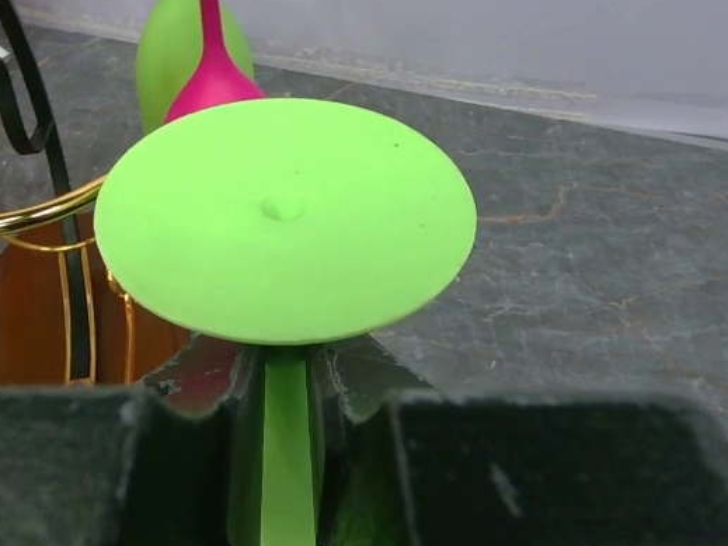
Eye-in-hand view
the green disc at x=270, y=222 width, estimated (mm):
73
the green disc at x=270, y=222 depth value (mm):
105
